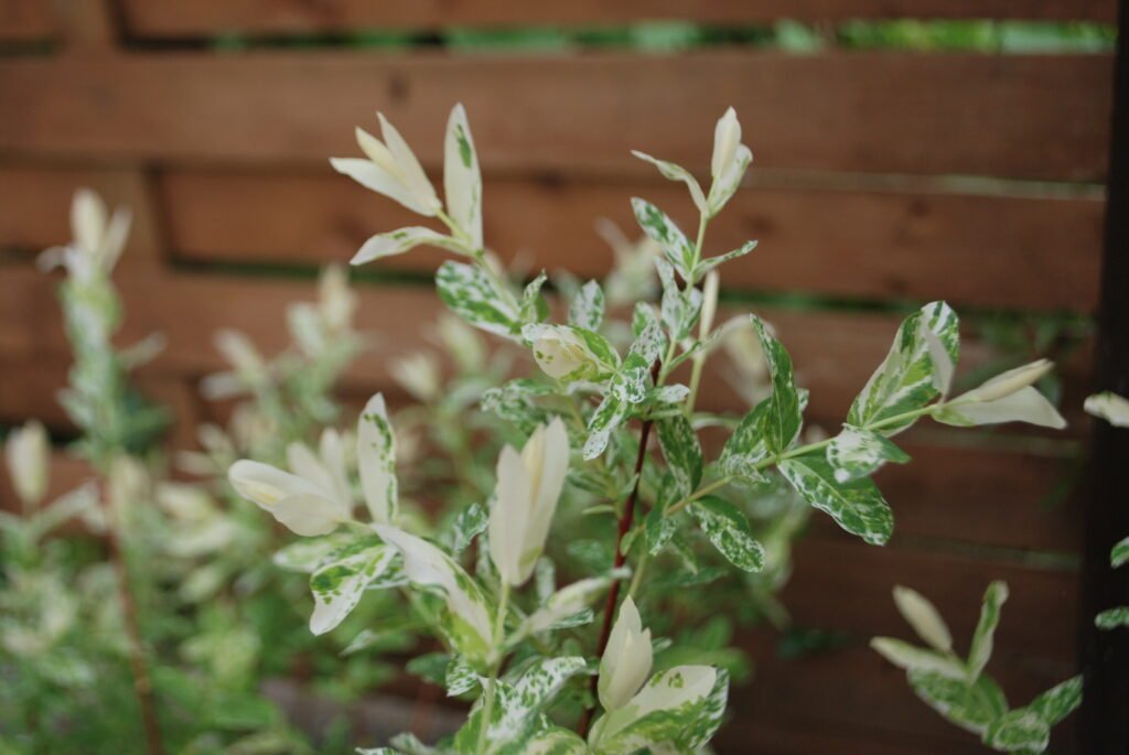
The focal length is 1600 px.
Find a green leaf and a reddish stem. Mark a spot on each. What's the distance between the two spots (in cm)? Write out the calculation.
Green leaf: at (782, 391), depth ~ 38.6 cm
Reddish stem: at (617, 564), depth ~ 40.8 cm
Gap in the image plane ~ 5.9 cm
Depth gap = 40.8 - 38.6 = 2.2 cm
Total distance = sqrt(gap in the image plane**2 + depth gap**2) = sqrt(5.9**2 + 2.2**2) = 6.3 cm
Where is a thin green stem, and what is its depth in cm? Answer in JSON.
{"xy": [798, 452], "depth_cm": 38.8}
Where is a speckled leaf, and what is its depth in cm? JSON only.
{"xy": [462, 178], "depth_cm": 41.8}
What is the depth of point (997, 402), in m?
0.379
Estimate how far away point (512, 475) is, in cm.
35.2
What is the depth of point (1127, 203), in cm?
42.8
